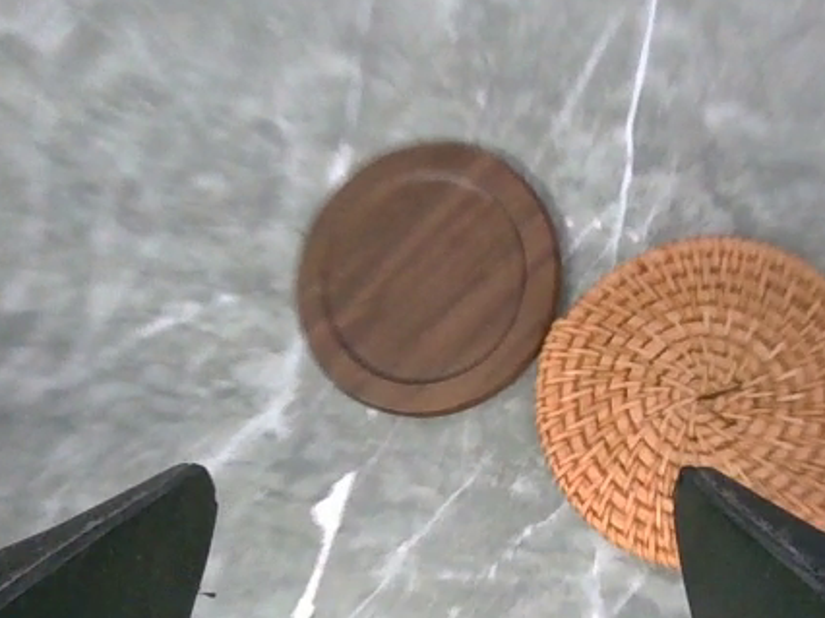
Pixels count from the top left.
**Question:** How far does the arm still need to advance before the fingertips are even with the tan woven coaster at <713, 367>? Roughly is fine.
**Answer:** approx. 81 mm

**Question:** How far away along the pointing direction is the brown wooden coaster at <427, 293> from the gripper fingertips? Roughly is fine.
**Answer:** approx. 115 mm

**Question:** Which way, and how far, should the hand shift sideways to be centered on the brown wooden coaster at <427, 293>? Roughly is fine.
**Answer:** 10 mm to the left

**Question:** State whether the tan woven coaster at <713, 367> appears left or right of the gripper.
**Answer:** right

